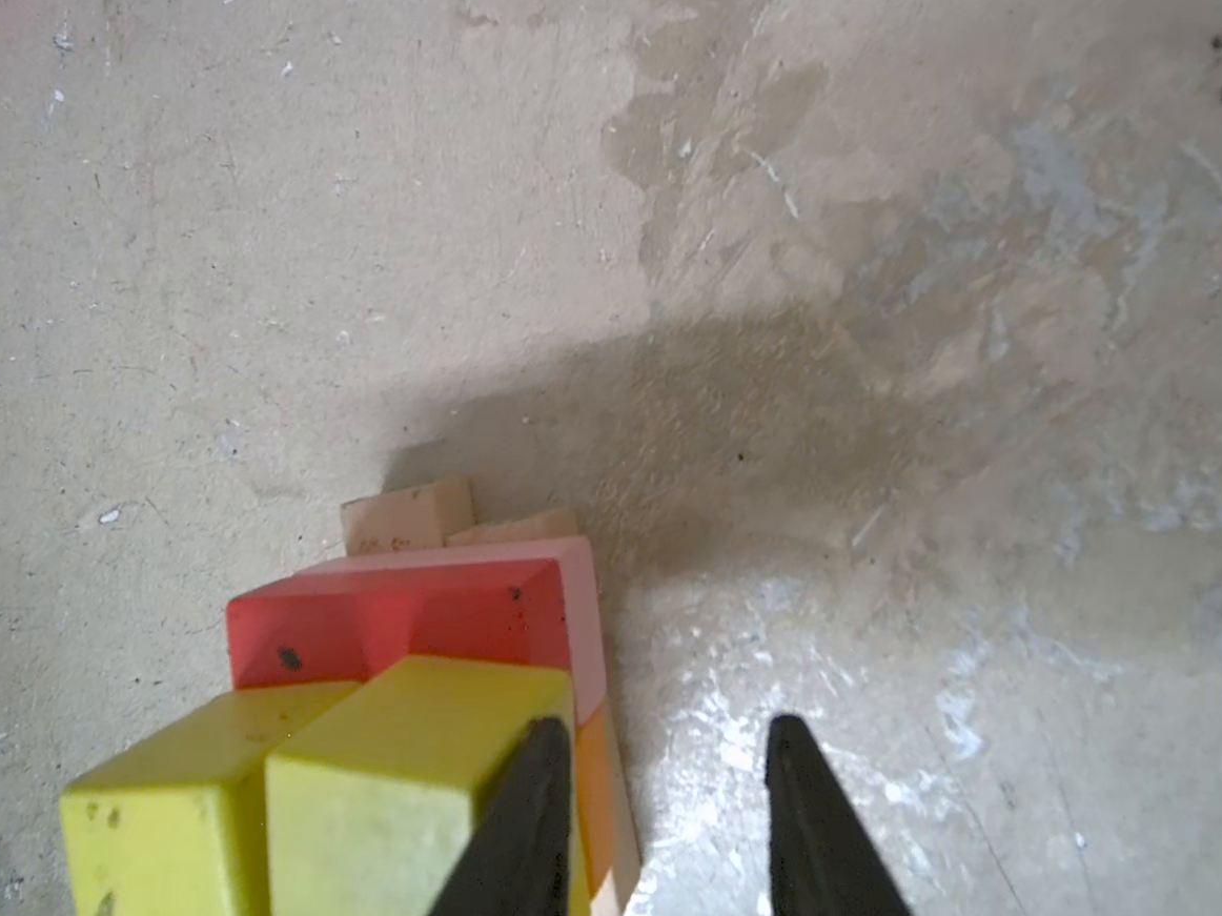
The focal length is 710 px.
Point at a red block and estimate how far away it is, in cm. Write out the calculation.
Pixel: (323, 626)
Edge pixels: (227, 627), (564, 609)
Apparent size = sqrt((564 - 227)^2 + (627 - 609)^2) = 337 px
Real size: about 6.2 cm
Depth = focal length * real size / apparent size = 710 * 6.2 / 337 = 13.1 cm
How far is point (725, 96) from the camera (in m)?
0.152
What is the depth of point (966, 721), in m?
0.137
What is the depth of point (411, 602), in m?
0.118
